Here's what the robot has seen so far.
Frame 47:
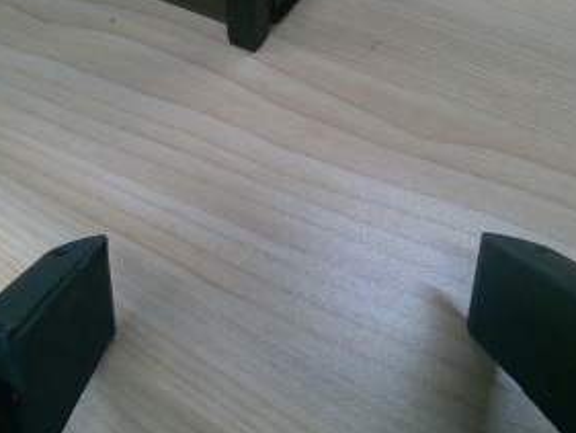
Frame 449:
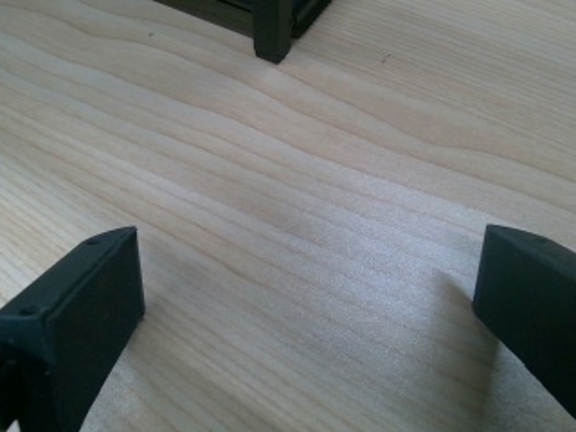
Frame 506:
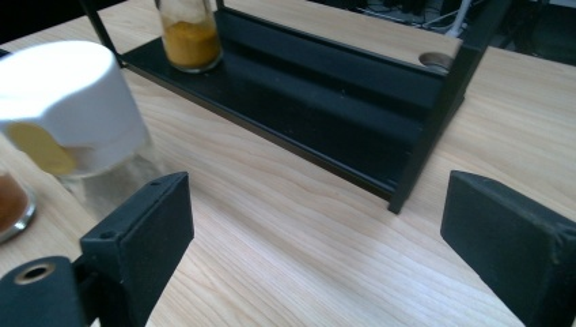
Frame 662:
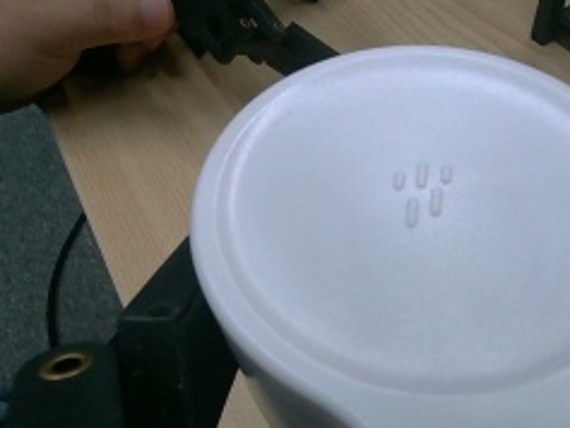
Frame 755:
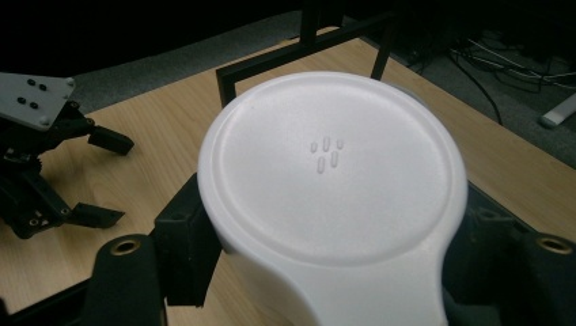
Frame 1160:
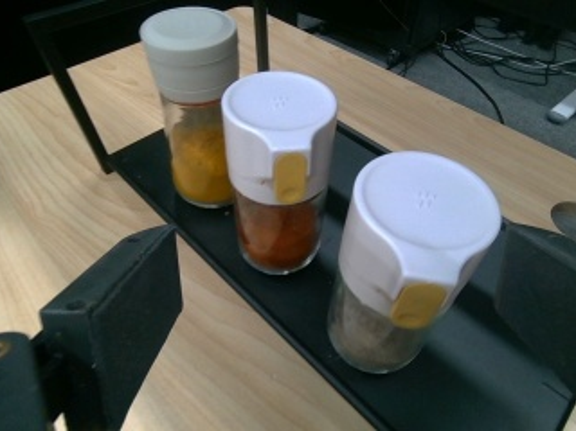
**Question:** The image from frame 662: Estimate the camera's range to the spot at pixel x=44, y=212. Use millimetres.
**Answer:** Approximately 1090 millimeters.

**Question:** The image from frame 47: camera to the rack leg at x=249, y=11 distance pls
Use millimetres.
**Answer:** Approximately 134 millimeters.

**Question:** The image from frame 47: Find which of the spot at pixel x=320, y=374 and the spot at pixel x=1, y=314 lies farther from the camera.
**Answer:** The spot at pixel x=320, y=374.

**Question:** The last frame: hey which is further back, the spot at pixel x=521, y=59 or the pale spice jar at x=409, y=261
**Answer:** The spot at pixel x=521, y=59.

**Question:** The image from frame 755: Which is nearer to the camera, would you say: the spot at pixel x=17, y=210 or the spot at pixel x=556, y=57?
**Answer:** The spot at pixel x=17, y=210.

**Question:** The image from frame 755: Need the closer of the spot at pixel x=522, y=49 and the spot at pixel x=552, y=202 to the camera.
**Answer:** The spot at pixel x=552, y=202.

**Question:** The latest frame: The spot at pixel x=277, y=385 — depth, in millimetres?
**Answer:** Approximately 246 millimeters.

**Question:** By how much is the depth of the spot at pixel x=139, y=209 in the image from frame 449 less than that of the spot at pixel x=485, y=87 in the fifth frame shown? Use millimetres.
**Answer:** 1415 millimeters.

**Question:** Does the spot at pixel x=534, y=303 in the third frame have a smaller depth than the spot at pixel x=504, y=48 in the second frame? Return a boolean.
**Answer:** True

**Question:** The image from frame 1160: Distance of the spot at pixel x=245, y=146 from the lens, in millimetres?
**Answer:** Approximately 191 millimeters.

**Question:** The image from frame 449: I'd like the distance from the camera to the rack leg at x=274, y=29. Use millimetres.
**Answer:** Approximately 131 millimeters.

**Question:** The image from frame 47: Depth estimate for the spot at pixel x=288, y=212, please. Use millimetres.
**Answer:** Approximately 115 millimeters.

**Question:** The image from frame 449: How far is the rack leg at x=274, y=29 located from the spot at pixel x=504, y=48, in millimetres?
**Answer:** Approximately 87 millimeters.

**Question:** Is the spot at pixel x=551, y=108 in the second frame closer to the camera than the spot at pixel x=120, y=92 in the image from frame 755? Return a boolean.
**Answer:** True

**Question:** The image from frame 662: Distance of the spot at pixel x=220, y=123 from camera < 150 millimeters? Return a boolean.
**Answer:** False

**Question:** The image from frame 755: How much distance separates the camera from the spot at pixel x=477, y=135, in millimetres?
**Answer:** Approximately 396 millimeters.

